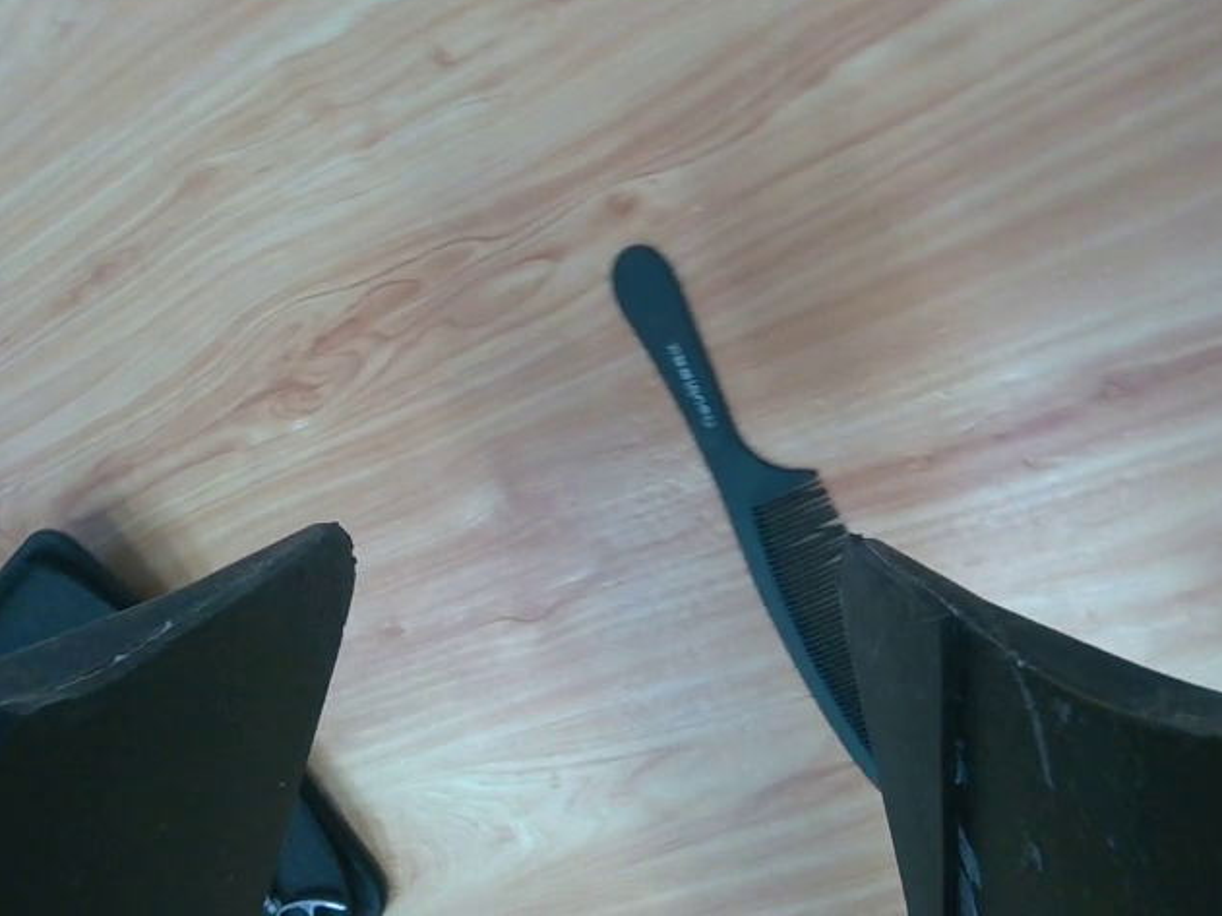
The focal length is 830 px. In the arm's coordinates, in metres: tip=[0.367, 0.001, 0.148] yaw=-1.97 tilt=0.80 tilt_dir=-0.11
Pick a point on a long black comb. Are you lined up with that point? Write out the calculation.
Long black comb: at (779, 504)
Spot straight below the gripper: (724, 455)
Offset right in the image ≈ 0.018 m
Offset up in the image ≈ -0.015 m
Image right, in the arm's axes = (cos(yaw), sin(yaw)) = (cos(-1.97), sin(-1.97)) = (-0.389, -0.921)
Image up, in the arm's axes = (-sin(yaw), cos(yaw)) = (0.921, -0.389)
Move = offset right × image right + offset up × image up = 0.018 × (-0.389, -0.921) + (-0.015) × (0.921, -0.389) = (-0.021, -0.011) m
Target = tip + move = (0.367, 0.001) + (-0.021, -0.011) = (0.346, -0.010) m
Distance to move = √((-0.021)² + (-0.011)²) = 0.024 m
Lined up (within 0.02 m)? 0.024 ≥ 0.02, so no
